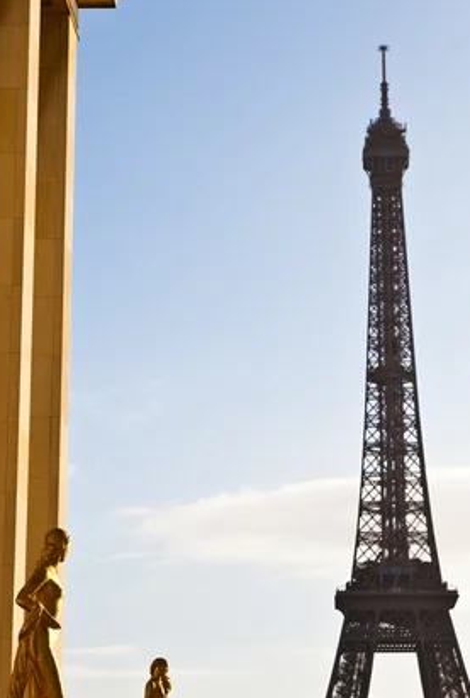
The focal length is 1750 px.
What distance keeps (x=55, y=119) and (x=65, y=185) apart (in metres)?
1.38

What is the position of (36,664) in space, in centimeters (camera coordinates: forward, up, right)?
(1913, -345, -217)

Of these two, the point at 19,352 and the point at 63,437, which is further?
the point at 63,437

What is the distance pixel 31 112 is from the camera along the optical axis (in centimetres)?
2859

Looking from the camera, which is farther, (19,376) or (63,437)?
(63,437)

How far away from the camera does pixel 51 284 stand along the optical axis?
32819 mm

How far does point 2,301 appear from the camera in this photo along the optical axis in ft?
90.6

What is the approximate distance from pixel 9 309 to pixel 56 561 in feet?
28.0

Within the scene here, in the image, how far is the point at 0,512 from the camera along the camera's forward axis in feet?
88.0

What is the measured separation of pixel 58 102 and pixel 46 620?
16.9 meters

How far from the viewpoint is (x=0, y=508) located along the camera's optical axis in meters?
26.9

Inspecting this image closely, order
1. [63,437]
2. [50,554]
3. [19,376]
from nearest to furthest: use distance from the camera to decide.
[50,554], [19,376], [63,437]

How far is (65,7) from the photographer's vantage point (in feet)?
113

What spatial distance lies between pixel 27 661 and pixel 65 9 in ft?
60.7

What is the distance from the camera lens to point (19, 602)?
1935 cm

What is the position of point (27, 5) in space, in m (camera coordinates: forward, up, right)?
(28.77, 5.64, -3.41)

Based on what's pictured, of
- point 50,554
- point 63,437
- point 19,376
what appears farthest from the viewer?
point 63,437

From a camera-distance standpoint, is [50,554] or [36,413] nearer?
[50,554]

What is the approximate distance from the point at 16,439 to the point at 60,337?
5520mm

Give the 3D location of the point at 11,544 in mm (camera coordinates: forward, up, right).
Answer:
(26666, -2974, -3414)

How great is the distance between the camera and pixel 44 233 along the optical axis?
109 feet

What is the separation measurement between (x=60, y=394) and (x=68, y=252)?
2958 millimetres

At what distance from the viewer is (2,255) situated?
27.8 meters
